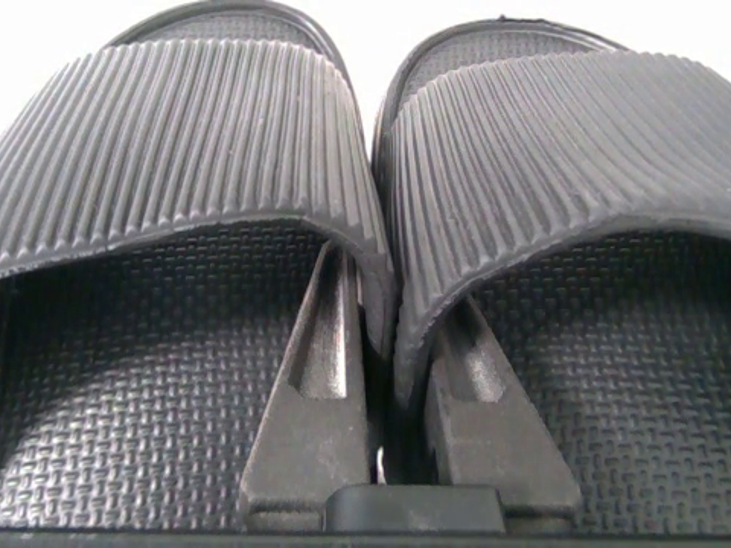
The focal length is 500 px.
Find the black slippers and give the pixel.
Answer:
[180,152]

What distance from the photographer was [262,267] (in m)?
0.114

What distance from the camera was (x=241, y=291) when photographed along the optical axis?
0.108m

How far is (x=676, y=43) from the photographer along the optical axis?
10.41 inches

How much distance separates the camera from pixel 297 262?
0.115 m

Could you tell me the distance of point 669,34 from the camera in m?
0.267

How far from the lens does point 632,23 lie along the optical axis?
0.898 ft
